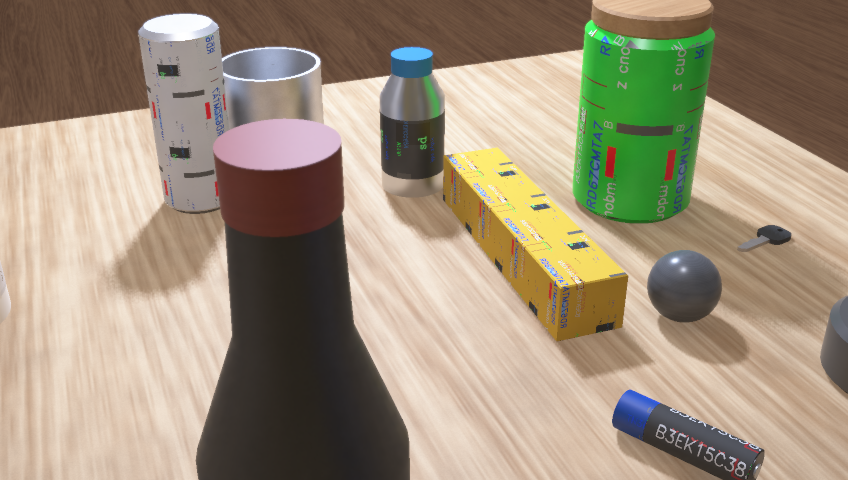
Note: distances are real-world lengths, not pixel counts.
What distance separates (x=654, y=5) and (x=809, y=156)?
0.778 feet

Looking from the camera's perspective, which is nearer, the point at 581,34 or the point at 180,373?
the point at 180,373

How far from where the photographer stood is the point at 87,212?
27.21 inches

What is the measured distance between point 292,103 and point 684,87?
0.275 meters

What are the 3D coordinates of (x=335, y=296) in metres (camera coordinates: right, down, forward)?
(-0.022, 0.014, 0.234)

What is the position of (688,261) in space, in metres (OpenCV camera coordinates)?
(0.152, 0.012, 0.545)

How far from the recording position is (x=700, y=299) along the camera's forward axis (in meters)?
0.540

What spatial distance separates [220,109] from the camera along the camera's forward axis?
662mm

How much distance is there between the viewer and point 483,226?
2.072 ft

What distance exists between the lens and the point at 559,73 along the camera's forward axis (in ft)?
3.113

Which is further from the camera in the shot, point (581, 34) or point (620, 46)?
point (581, 34)

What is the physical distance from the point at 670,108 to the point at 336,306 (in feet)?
1.455

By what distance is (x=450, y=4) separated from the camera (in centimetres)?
415.2

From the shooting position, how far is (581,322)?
0.547 meters

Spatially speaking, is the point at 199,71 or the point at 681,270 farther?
the point at 199,71

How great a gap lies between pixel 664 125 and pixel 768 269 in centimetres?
11.6

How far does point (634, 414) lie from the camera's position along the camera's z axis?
46.5cm
